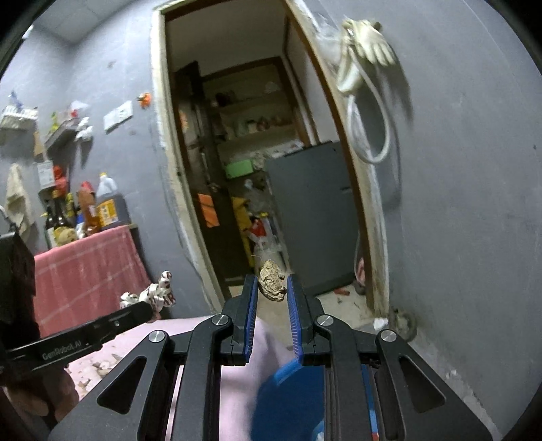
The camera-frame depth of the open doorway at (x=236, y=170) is 70.6 inches.
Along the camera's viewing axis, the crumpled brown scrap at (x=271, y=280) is 4.8 inches out.
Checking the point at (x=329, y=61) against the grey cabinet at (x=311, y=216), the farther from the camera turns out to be the grey cabinet at (x=311, y=216).
